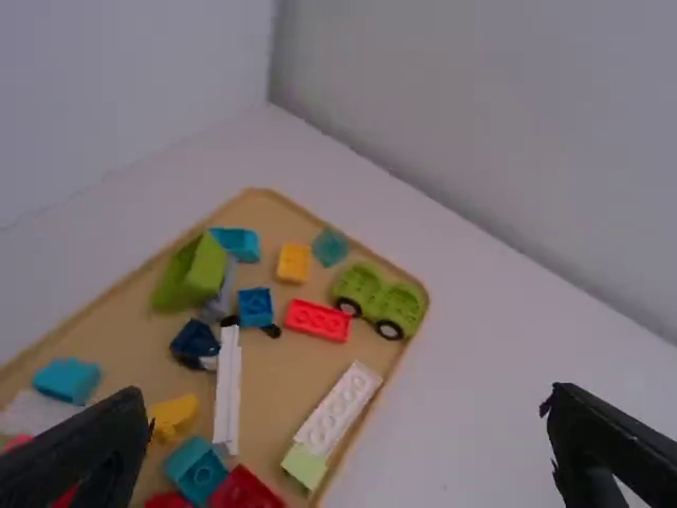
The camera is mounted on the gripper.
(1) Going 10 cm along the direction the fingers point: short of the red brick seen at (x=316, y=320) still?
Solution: yes
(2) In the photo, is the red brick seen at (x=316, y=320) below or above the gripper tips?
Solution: above
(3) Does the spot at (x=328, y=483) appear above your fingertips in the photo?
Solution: no
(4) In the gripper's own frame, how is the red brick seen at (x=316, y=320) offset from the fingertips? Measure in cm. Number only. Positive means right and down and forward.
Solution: (-3.2, 17.0, 28.1)
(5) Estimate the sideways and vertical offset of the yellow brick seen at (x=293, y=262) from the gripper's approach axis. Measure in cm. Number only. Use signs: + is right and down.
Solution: (-5.9, 12.9)
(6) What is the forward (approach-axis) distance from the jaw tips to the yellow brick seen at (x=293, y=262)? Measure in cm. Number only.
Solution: 32.8
